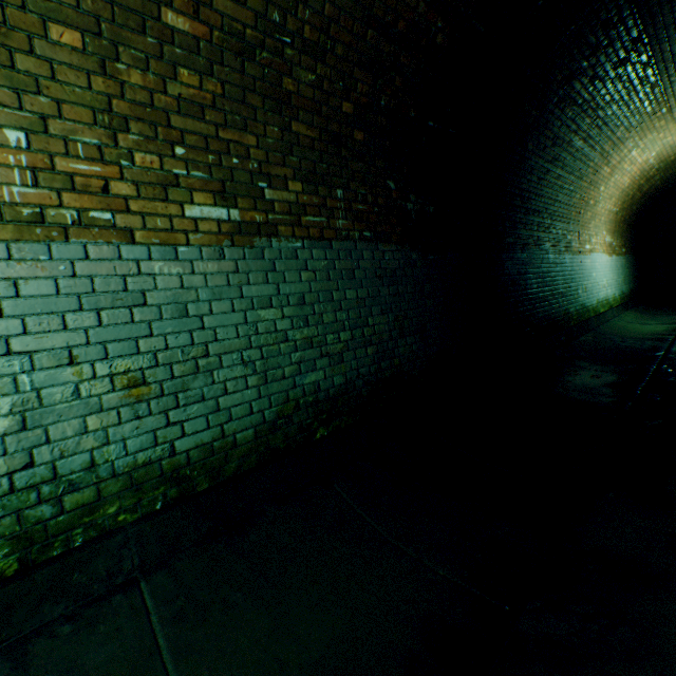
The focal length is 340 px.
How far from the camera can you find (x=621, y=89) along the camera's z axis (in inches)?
227

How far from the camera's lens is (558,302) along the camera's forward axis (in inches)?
277

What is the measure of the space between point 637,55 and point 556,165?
1685 mm

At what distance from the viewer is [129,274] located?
1.98 meters

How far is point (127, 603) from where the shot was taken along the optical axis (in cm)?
164

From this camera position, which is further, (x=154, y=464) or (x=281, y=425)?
(x=281, y=425)

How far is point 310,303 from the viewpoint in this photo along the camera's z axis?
2.83 meters

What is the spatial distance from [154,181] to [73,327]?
1.00 m

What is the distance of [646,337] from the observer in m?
7.54

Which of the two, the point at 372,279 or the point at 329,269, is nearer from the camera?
the point at 329,269

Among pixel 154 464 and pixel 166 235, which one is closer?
pixel 154 464

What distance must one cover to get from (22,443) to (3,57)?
6.14 feet

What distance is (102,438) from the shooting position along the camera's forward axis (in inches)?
72.6

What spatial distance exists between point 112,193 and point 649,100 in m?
9.33

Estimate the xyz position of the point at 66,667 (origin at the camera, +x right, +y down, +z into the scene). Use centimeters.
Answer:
(-113, 137, 141)

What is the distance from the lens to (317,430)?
2781mm

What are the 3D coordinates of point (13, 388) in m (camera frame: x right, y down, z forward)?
(-1.57, 0.24, 1.63)

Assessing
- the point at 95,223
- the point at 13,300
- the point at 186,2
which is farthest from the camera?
the point at 186,2

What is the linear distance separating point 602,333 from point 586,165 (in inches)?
147

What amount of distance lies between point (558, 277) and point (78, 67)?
26.5 feet

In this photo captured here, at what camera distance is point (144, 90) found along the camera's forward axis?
2033 mm

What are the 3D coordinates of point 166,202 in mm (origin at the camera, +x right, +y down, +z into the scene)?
(-1084, -857, 2135)

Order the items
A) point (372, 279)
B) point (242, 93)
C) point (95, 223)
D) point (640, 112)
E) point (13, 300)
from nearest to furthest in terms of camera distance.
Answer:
point (13, 300) → point (95, 223) → point (242, 93) → point (372, 279) → point (640, 112)
